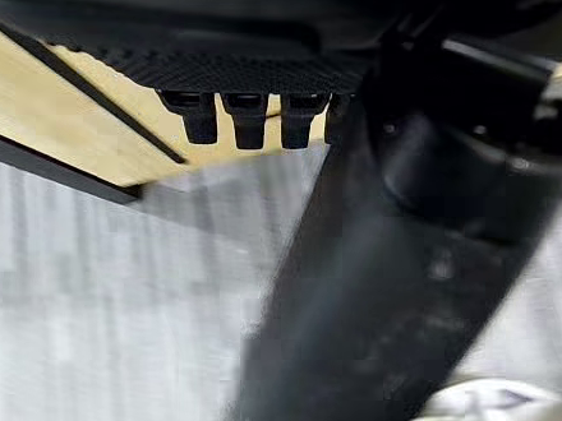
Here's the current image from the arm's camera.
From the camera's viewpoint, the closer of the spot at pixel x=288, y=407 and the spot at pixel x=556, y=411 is the spot at pixel x=288, y=407.
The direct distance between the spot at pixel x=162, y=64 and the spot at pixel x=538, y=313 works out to 586 millimeters.
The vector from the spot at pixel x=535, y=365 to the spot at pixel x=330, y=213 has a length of 572 millimeters.
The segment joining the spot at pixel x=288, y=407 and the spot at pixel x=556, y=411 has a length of 129 millimeters.
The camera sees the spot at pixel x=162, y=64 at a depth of 74 millimeters.
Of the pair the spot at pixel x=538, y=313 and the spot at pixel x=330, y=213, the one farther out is the spot at pixel x=538, y=313.
